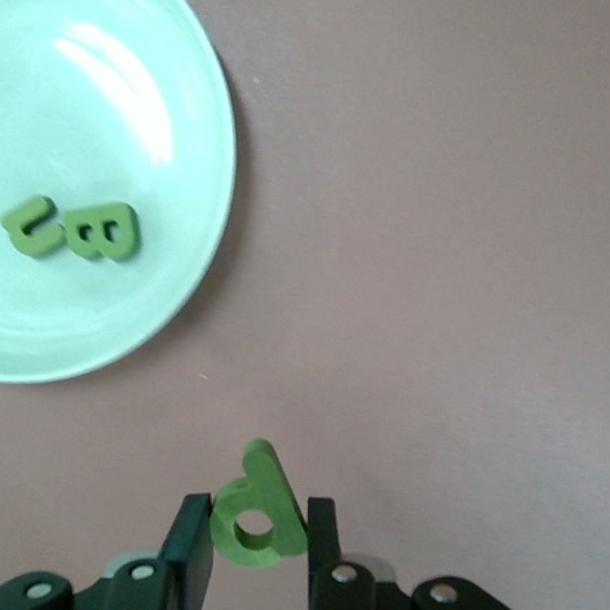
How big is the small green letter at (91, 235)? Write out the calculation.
Real size: about 3.3 cm
Edge pixels: (66, 240), (137, 227)
Size in the image = sqrt((137 - 66)^2 + (240 - 227)^2) = 72 px
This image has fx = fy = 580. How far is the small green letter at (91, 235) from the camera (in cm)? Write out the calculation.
Depth = focal length * real size / size in the image = 580 * 3.3 / 72 = 26.6 cm
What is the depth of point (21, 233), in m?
0.263
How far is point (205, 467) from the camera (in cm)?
28.3
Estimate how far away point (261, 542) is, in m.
0.162
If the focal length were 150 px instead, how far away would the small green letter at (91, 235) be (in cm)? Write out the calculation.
Depth = focal length * real size / size in the image = 150 * 3.3 / 72 = 6.9 cm
